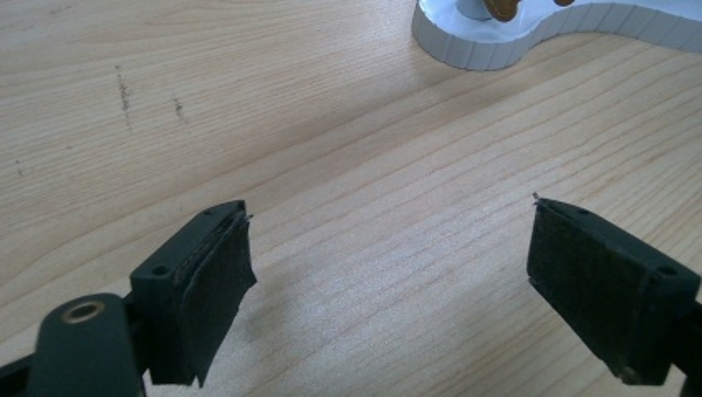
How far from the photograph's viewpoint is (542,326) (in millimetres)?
115

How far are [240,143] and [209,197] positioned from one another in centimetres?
2.7

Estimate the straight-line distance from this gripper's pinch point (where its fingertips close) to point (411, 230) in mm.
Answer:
22

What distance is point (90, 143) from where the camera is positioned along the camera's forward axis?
0.145 m

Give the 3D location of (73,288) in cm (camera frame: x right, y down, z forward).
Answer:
(-9.1, 3.0, 11.8)

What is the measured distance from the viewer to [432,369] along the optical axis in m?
0.108

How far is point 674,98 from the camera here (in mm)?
164

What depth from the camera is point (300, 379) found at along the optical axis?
107 mm

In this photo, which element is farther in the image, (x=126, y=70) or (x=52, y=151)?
(x=126, y=70)

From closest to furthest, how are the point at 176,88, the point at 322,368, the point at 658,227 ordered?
the point at 322,368 → the point at 658,227 → the point at 176,88

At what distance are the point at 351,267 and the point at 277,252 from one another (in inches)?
1.04

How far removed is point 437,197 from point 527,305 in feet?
0.156

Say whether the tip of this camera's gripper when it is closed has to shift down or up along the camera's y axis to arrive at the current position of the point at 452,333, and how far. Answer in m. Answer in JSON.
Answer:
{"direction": "down", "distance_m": 0.036}

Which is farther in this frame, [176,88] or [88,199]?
[176,88]

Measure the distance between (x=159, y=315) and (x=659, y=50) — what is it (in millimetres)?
241

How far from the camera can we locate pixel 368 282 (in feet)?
0.397

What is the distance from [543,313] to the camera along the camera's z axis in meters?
0.117

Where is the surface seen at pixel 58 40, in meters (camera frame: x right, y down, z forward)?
(-0.142, -0.077, 0.173)

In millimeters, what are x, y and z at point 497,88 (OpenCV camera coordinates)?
(68, -50, 164)

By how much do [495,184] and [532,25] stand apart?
0.082 metres

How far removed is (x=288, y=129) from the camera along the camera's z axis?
0.151m

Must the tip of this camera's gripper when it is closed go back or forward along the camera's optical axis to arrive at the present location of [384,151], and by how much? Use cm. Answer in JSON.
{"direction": "forward", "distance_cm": 3.4}

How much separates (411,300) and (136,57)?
0.545ft

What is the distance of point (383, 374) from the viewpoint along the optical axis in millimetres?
108

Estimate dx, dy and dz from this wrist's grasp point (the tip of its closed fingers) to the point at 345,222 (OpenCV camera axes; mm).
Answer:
(-12, 2, 19)

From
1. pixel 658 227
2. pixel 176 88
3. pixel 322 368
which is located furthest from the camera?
pixel 176 88

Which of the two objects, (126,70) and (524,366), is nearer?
(524,366)
